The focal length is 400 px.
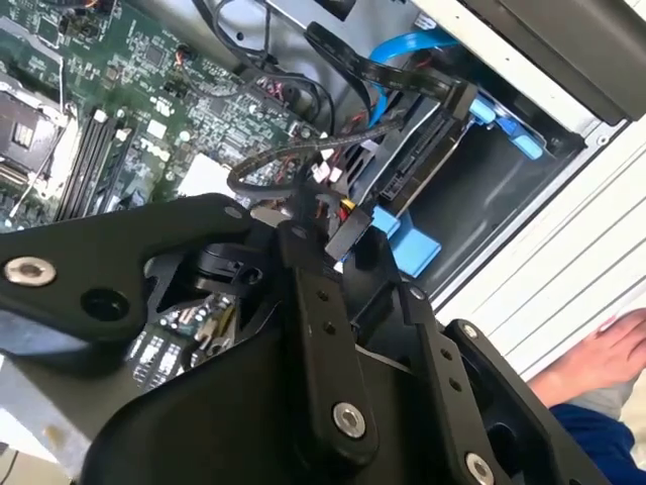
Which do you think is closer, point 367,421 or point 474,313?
point 367,421

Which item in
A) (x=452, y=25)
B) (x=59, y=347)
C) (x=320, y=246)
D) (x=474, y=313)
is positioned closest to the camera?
(x=59, y=347)

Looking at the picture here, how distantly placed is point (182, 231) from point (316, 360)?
4.4cm

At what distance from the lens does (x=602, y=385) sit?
59.3 cm

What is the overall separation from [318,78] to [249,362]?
0.952 feet

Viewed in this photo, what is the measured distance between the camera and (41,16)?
298 millimetres

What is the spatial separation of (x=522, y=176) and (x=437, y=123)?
0.203ft

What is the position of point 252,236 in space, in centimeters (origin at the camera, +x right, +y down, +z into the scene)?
(-1.9, -0.1, 11.0)

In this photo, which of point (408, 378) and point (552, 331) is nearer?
point (408, 378)

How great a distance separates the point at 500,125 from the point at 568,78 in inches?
1.99

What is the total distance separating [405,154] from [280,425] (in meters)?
0.17

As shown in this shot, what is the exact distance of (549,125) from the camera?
195mm

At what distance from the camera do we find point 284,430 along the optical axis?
6.7 cm

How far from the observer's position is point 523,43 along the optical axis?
16.6cm

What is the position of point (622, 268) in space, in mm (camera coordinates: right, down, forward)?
(307, 28, 403)

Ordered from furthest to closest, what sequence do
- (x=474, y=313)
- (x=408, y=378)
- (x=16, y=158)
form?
(x=474, y=313) > (x=16, y=158) > (x=408, y=378)

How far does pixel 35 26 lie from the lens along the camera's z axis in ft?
0.99

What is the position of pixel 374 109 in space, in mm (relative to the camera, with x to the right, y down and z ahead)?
(33, -81, 247)

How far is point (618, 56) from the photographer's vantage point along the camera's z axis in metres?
0.17

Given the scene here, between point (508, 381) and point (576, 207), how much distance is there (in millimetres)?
340

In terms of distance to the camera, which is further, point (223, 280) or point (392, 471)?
point (223, 280)

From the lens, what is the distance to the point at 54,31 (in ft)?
0.99

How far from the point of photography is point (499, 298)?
0.43m
